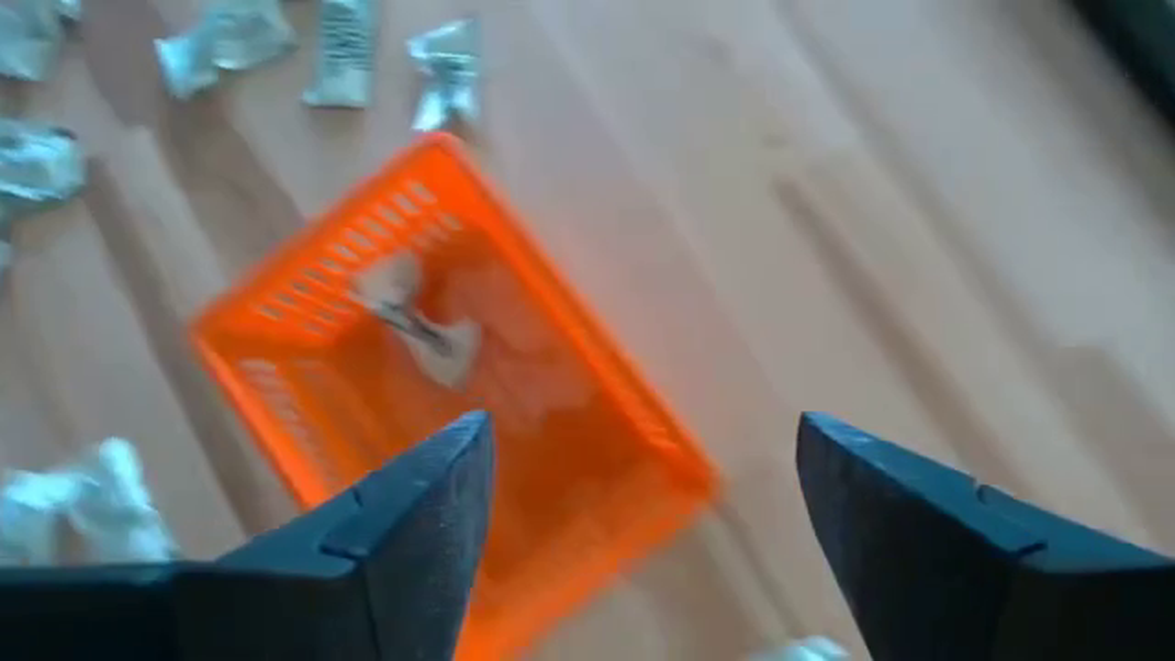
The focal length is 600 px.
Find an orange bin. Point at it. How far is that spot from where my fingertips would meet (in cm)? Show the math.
Where the fingertips would meet: at (654, 433), depth: about 10.9 cm
Orange bin: at (606, 474), depth: about 23.8 cm
Ahead = object depth - fingertip depth = 23.8 - 10.9 = 12.9 cm
Right of the fingertips: about -0.7 cm
Down from the fingertips: about 3.8 cm
Straight-line distance = sqrt(ahead^2 + right^2 + down^2) = sqrt(12.9^2 + (-0.7)^2 + 3.8^2) = 13.5 cm
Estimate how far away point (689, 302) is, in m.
0.244
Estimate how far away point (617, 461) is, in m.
0.238
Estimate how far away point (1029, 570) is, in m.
0.056
